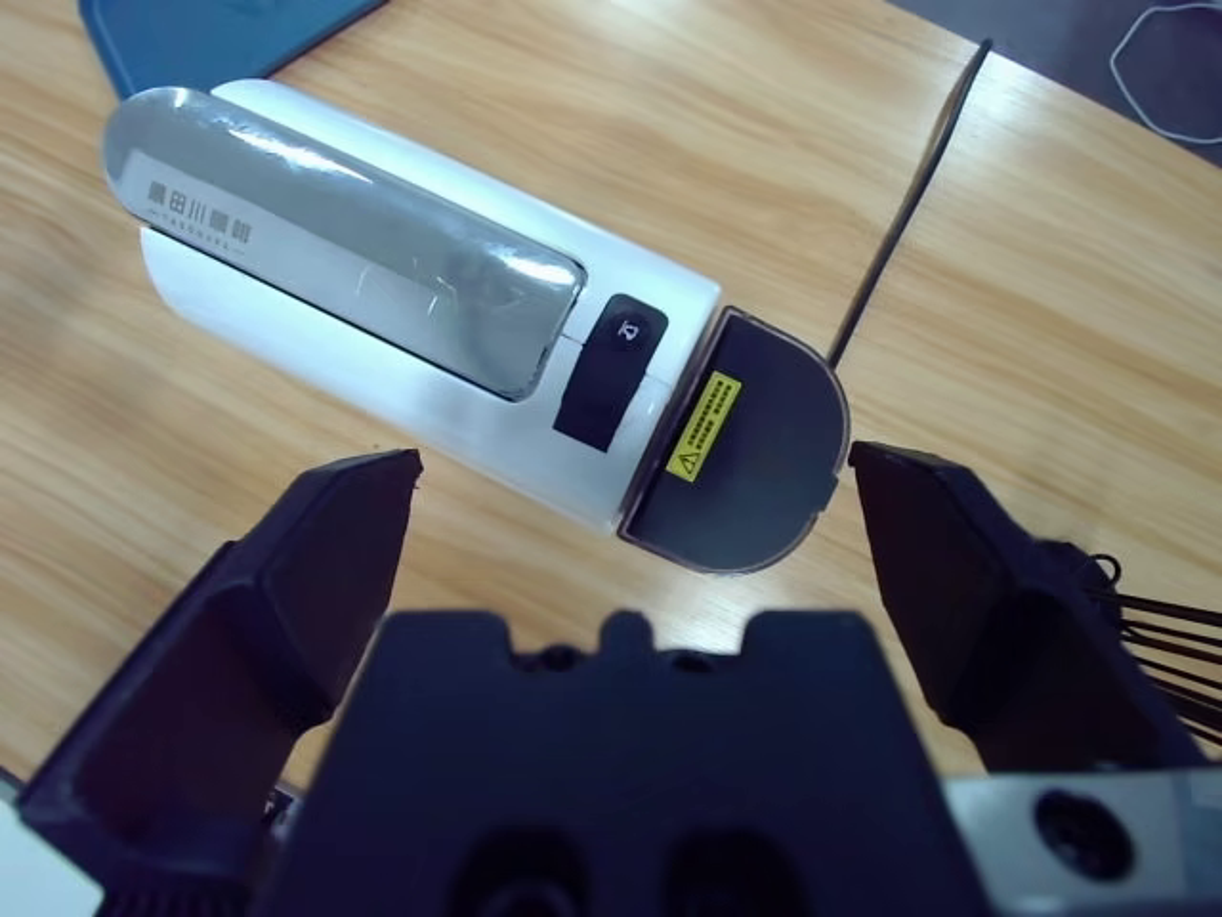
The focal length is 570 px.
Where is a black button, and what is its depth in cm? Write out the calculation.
Position in the image: (611, 369)
Endpoints: (576, 437), (640, 303)
Size in pixels = √((640 − 576)² + (437 − 303)²) = 148 px
True size ≈ 4.7 cm
Distance from the camera = focal length × true size / size in pixels = 570 × 4.7 / 148 = 18.1 cm
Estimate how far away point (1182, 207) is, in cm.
38.6
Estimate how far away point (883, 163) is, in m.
0.396
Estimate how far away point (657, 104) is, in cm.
40.3
